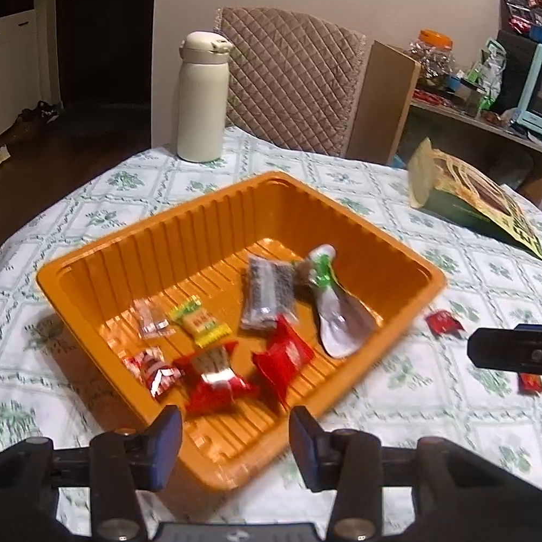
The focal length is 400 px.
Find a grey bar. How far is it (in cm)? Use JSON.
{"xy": [268, 293], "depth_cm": 33.8}
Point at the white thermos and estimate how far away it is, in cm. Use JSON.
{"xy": [201, 99], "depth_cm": 48.1}
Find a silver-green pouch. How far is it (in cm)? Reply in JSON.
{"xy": [337, 320], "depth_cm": 33.9}
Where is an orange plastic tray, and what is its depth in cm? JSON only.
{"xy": [356, 246], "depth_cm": 36.7}
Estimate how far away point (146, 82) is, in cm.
249.5
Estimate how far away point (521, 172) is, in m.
1.055
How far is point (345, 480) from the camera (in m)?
0.077
